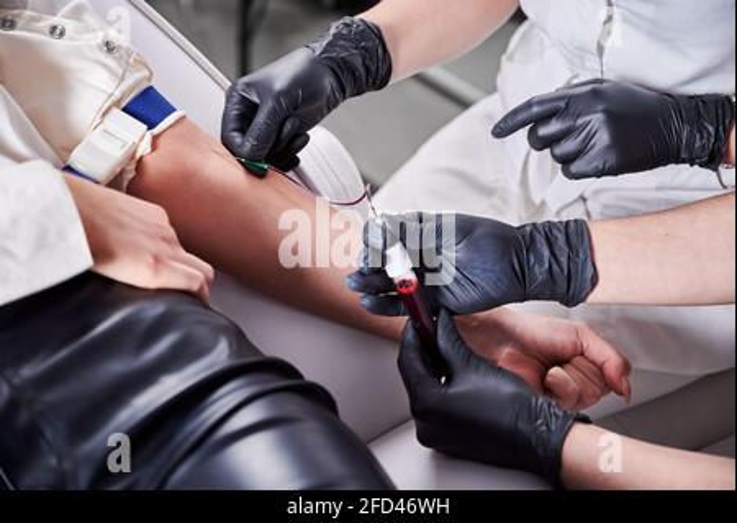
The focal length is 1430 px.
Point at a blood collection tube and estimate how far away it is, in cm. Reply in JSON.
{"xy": [416, 305], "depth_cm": 106.2}
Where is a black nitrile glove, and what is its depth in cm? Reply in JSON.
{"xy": [479, 263], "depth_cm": 110.0}
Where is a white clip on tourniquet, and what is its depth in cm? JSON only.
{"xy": [108, 146], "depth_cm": 108.8}
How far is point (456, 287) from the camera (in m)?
1.111
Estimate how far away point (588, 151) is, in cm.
111.6
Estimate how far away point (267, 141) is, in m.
1.146
